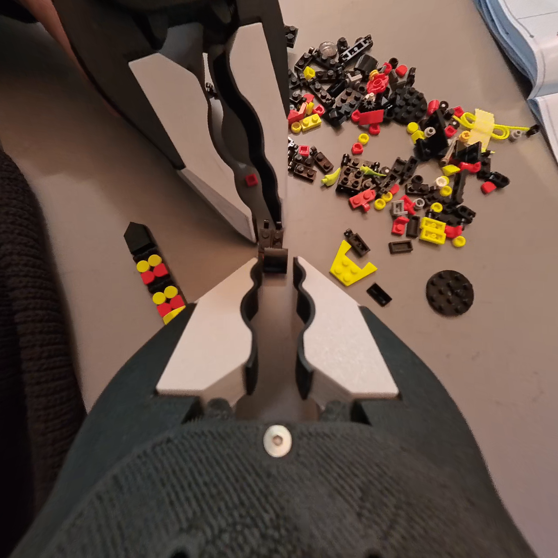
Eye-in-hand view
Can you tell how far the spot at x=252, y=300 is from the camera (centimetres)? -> Close to 10 centimetres.
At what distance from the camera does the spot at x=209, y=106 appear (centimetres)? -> It's roughly 11 centimetres from the lens.
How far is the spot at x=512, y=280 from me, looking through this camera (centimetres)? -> It's roughly 17 centimetres from the lens.
